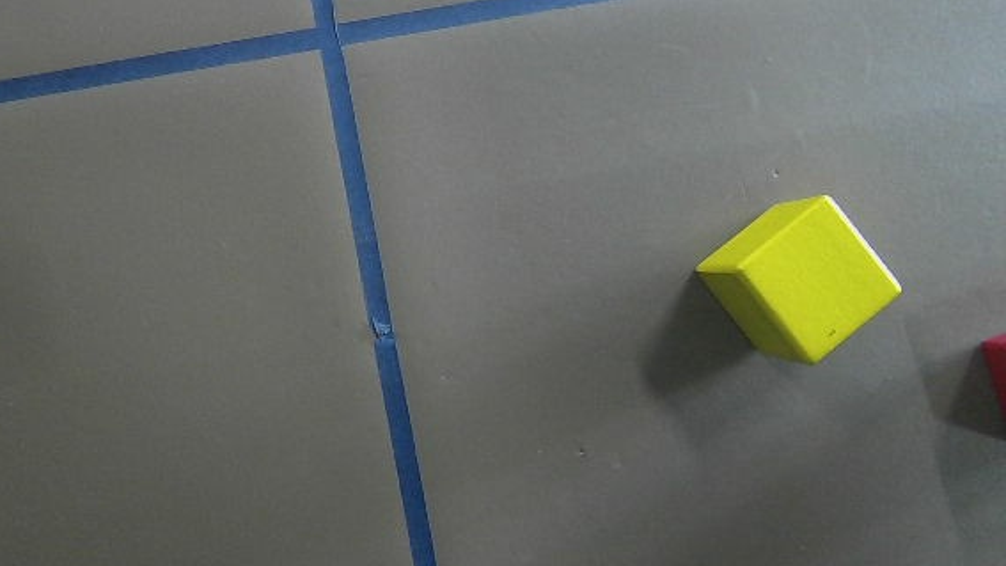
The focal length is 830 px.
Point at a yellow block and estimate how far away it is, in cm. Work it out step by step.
Location: (799, 279)
Endpoints: (741, 326), (858, 233)
Size in the image = √((858 − 741)² + (326 − 233)²) = 149 px
Real size ≈ 6.0 cm
Depth = focal length × real size ÷ size in the image = 830 × 6.0 ÷ 149 = 33.4 cm
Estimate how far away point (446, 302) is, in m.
0.36
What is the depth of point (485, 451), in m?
0.36
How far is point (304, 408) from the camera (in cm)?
35.9
